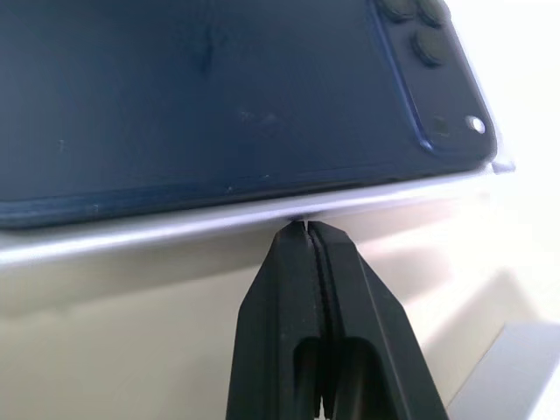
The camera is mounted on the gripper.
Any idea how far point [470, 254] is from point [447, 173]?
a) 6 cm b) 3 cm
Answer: a
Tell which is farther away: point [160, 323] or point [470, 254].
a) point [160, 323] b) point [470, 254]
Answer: b
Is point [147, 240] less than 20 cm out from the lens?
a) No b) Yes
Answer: b
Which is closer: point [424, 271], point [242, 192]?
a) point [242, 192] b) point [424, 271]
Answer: a
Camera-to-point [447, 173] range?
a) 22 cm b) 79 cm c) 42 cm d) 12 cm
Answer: d
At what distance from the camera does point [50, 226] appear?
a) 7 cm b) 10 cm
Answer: a
